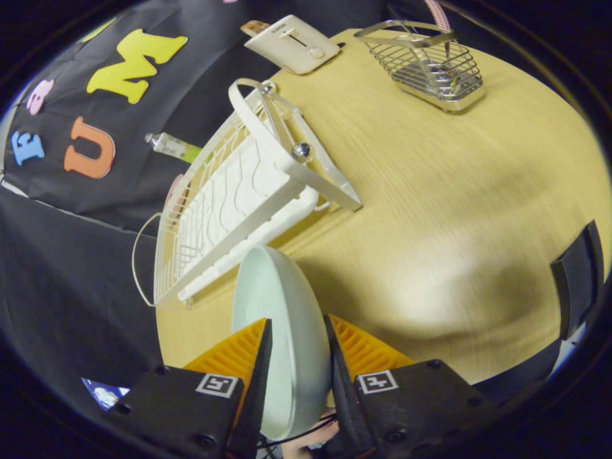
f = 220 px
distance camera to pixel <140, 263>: 31 inches.
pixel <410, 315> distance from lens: 4 inches.
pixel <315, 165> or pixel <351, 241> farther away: Pixel <315, 165>.
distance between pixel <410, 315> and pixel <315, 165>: 7 inches.
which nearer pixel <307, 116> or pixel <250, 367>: Pixel <250, 367>.
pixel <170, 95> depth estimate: 18 inches.
